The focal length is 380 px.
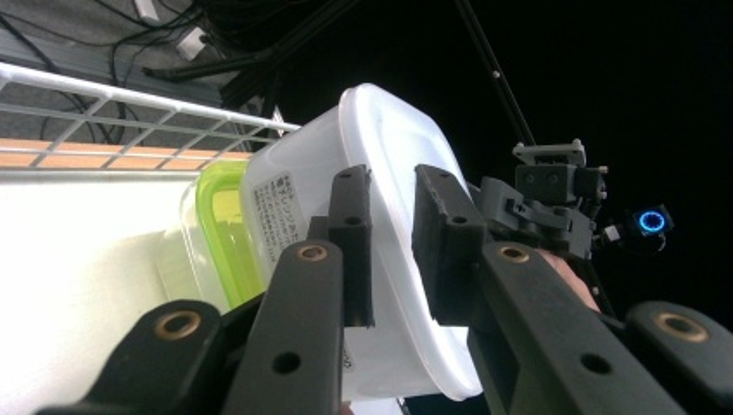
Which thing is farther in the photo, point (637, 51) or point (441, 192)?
point (637, 51)

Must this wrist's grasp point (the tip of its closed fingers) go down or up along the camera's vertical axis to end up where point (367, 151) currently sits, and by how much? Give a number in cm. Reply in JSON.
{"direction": "up", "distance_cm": 2.5}

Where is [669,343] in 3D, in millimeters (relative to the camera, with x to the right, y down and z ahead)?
(44, 20, 53)

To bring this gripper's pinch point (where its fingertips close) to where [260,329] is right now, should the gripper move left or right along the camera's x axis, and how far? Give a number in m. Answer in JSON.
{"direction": "left", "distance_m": 0.026}

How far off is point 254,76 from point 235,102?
0.154 metres

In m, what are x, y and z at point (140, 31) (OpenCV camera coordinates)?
(-0.858, -0.670, 1.423)

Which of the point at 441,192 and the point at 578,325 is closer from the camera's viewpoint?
the point at 578,325

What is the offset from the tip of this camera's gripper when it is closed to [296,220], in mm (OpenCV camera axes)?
(-37, -1, 33)

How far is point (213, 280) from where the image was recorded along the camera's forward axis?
13.1cm

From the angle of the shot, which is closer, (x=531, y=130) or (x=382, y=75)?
(x=531, y=130)

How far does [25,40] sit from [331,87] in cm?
92.3

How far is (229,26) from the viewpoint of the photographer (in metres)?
1.600

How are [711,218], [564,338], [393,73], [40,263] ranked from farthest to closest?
[393,73] > [711,218] > [40,263] > [564,338]

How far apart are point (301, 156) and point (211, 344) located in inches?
3.91

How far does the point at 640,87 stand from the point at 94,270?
1.266m

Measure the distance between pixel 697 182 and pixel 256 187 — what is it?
48.71 inches

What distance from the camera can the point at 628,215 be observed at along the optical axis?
1.057 meters

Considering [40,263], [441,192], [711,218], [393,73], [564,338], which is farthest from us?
[393,73]

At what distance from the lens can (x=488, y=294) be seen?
0.227ft

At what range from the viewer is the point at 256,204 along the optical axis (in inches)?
5.96

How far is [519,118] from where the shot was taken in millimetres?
1130

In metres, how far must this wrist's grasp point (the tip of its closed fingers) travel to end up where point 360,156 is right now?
0.031

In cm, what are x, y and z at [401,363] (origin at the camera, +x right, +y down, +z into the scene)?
(1.3, 5.4, 12.8)

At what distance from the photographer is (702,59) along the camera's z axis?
941mm

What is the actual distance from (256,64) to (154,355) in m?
1.580

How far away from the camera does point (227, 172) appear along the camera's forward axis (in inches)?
5.81

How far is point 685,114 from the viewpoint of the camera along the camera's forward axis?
0.971 m
